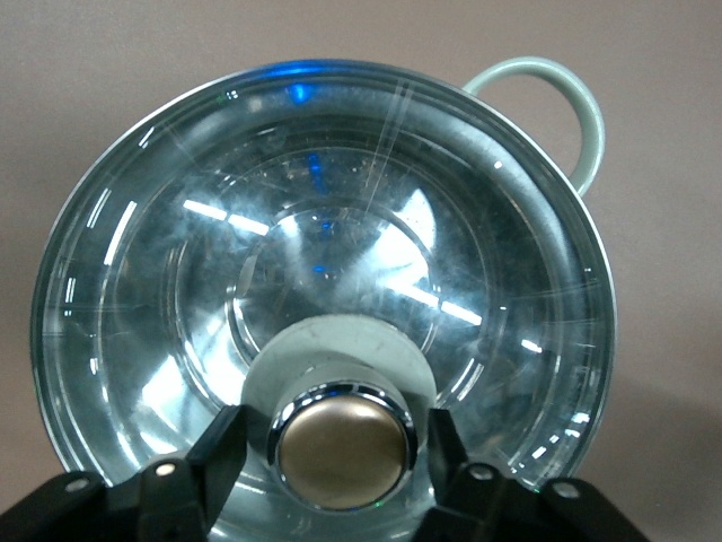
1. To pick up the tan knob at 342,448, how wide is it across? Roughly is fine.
Approx. 4 cm.
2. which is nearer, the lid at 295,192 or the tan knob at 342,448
The tan knob.
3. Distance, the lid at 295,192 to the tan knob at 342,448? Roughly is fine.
Approx. 14 cm.
